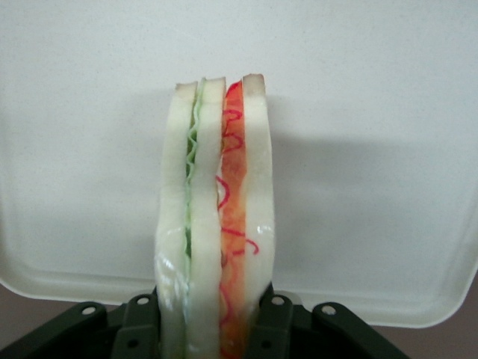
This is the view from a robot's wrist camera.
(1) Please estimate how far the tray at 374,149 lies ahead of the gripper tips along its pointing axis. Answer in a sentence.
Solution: Counting only the direction the gripper points, the tray at 374,149 is ahead of the jaw tips by 5.2 centimeters.
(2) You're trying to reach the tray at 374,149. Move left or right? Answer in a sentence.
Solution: The tray at 374,149 is positioned to the gripper's right.
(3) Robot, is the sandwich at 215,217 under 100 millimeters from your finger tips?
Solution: Yes.
